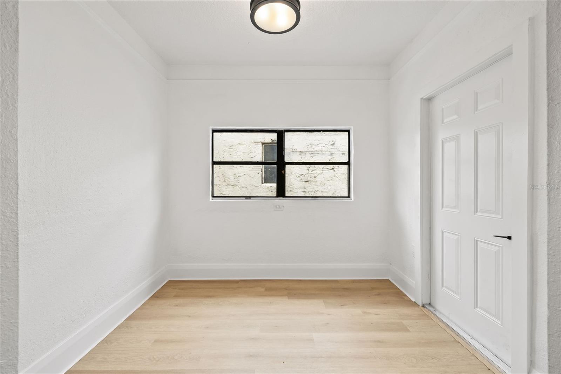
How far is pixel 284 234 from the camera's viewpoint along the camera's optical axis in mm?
3623

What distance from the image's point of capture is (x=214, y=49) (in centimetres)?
314

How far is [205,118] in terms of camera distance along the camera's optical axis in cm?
359

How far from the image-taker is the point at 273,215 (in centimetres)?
363

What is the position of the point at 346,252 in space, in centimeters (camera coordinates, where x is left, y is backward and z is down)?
(-87, -362, 86)

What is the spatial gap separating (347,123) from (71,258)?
10.4 ft

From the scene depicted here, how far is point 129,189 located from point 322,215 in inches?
88.7

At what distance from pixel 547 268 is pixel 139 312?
10.4 ft

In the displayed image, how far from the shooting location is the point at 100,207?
2.22m

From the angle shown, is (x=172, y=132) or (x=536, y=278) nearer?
(x=536, y=278)

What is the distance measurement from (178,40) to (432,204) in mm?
3131

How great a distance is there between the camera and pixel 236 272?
3604 millimetres

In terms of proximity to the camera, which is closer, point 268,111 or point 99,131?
point 99,131

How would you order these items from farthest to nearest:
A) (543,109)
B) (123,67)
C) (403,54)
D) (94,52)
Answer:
(403,54), (123,67), (94,52), (543,109)

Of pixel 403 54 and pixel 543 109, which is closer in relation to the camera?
pixel 543 109

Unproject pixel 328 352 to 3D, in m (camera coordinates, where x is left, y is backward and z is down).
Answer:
(-0.36, -2.04, 1.22)

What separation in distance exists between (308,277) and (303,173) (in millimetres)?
1375

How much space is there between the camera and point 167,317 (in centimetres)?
259

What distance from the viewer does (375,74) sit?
3.57 m

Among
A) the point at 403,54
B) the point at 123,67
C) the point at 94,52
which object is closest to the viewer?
the point at 94,52

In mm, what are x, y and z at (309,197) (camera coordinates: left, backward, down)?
(-389, -3711, 139)

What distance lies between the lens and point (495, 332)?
77.0 inches

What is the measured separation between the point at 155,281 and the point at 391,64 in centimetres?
393
